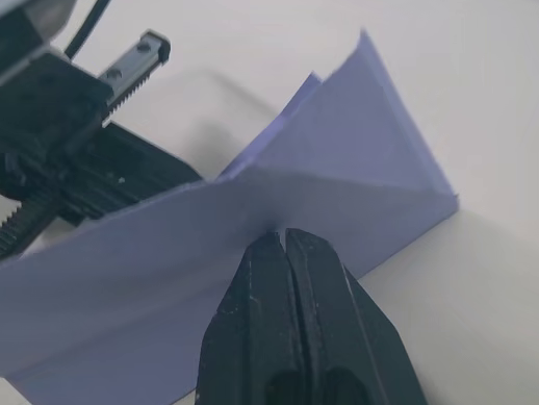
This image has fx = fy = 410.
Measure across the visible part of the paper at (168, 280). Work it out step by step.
True size: about 13.5 cm
Endpoints: (7, 378), (416, 131)
Size in the image = sqrt((416 - 7)^2 + (378 - 131)^2) = 478 px
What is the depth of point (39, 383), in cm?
10.3
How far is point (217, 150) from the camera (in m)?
0.195
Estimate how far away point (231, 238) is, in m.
0.090
